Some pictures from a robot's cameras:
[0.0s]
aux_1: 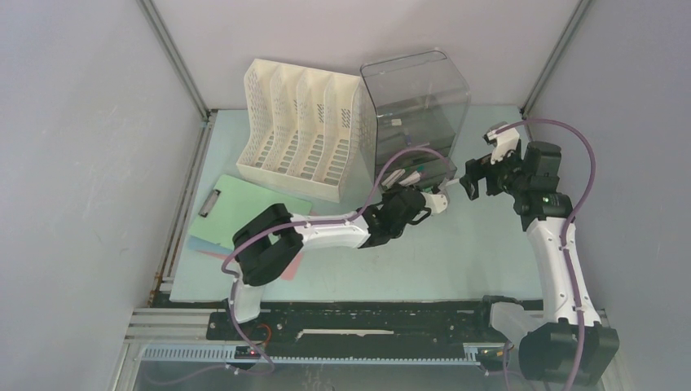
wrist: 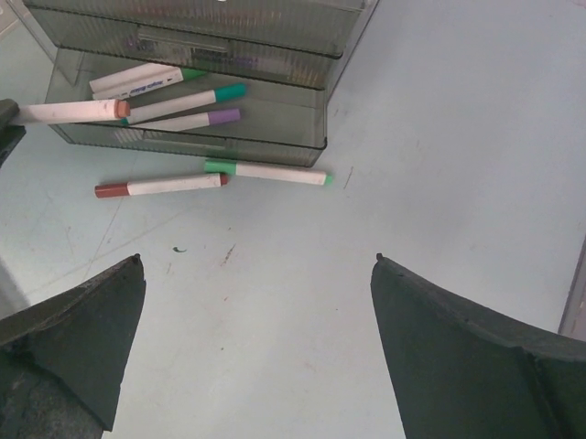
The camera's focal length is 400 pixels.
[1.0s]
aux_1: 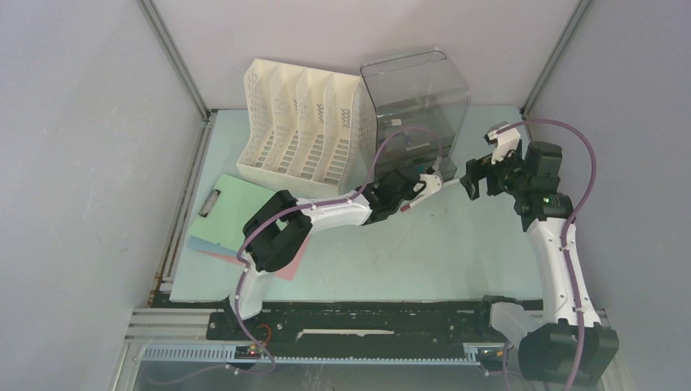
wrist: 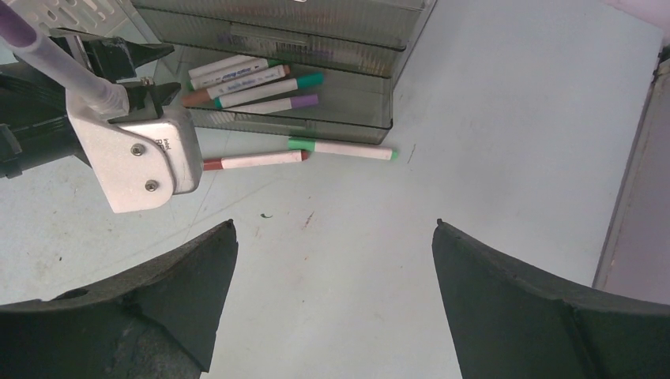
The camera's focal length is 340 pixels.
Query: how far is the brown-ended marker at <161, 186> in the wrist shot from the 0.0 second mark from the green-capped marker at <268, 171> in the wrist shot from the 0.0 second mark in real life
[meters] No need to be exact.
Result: 0.10
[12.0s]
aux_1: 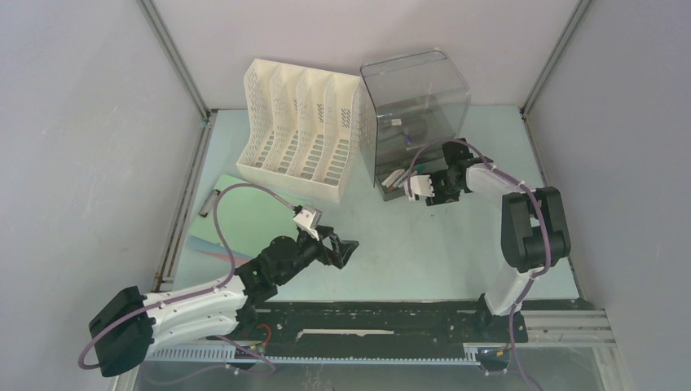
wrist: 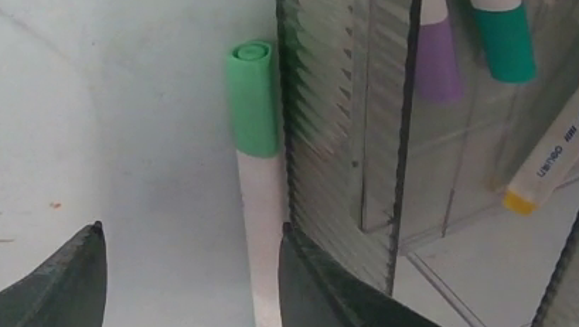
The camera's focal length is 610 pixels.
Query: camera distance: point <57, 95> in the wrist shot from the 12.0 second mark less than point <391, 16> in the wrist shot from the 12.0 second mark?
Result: No.
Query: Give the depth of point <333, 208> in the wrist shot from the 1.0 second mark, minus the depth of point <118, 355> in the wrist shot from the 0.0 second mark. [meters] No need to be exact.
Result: 0.26
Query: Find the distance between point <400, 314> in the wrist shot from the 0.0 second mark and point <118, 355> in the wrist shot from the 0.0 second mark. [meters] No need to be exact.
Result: 0.09
